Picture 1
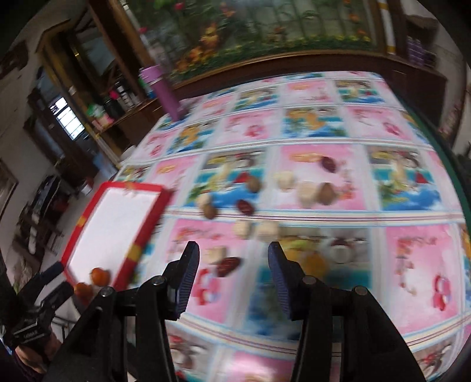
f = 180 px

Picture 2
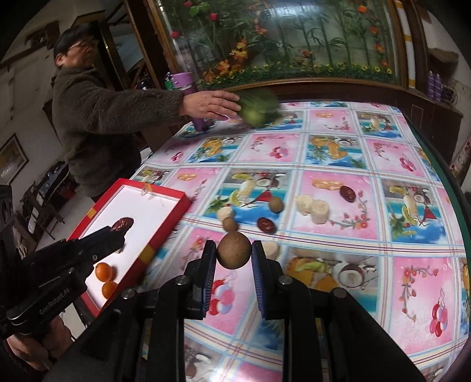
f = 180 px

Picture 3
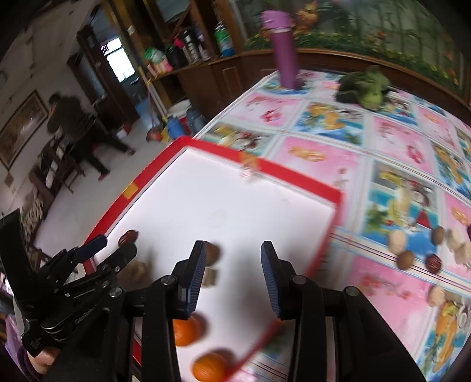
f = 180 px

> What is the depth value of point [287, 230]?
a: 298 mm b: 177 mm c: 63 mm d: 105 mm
b: 177 mm
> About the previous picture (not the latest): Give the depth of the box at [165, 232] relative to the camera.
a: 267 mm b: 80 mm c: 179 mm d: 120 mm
a: 267 mm
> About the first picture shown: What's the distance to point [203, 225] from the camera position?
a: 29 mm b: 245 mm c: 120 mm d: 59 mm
b: 245 mm
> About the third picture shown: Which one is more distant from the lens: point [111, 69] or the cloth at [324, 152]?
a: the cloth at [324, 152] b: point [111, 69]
b: point [111, 69]
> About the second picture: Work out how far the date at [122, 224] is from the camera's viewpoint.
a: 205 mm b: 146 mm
b: 146 mm
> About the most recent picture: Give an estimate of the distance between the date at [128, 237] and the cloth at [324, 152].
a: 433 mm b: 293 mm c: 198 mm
b: 293 mm
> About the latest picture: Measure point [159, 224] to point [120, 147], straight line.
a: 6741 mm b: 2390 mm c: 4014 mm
b: 2390 mm
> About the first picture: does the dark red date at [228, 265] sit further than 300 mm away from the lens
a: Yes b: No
b: No
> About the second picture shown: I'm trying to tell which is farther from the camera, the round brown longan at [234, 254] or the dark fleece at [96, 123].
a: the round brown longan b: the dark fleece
b: the dark fleece
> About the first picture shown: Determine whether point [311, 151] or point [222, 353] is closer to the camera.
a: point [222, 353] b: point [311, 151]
a: point [222, 353]
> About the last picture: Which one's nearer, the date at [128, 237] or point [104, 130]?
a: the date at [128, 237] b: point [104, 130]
a: the date at [128, 237]
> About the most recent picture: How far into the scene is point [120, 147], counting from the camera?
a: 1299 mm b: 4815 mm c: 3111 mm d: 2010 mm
d: 2010 mm
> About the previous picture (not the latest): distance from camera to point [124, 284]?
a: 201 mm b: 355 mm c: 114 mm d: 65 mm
a: 201 mm
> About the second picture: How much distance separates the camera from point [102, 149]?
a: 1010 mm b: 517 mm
b: 517 mm
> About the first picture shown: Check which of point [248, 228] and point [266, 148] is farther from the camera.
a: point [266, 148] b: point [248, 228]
a: point [266, 148]
